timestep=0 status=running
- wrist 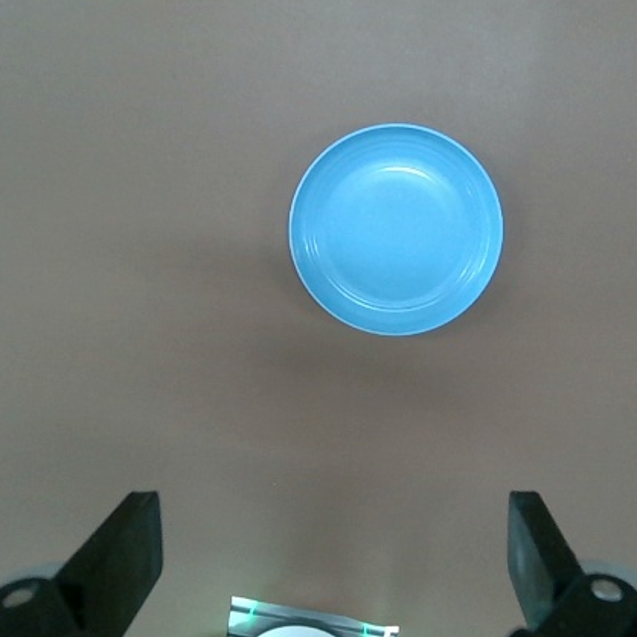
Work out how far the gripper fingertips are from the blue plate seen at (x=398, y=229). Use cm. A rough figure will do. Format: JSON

{"value_cm": 41}

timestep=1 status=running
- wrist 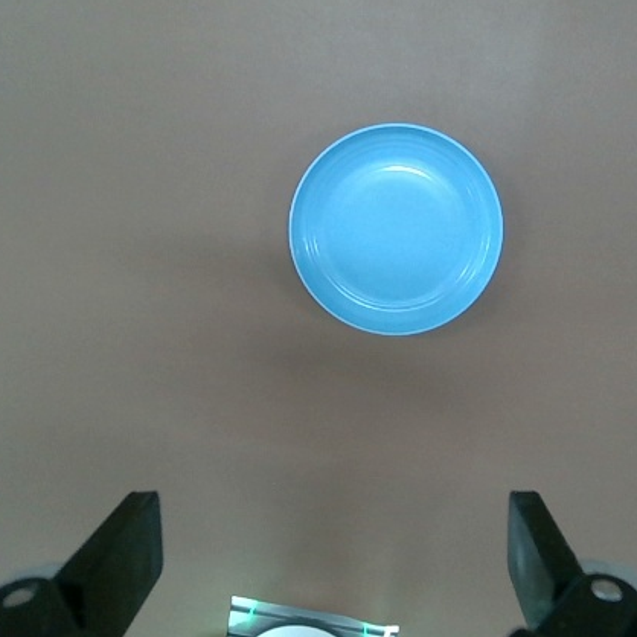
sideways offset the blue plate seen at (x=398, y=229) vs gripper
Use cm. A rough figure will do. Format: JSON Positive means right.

{"right_cm": 3}

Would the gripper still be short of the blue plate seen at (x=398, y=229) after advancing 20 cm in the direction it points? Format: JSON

{"value": true}

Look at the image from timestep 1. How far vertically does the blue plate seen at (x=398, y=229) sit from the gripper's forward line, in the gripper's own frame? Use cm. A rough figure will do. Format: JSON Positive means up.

{"up_cm": 8}

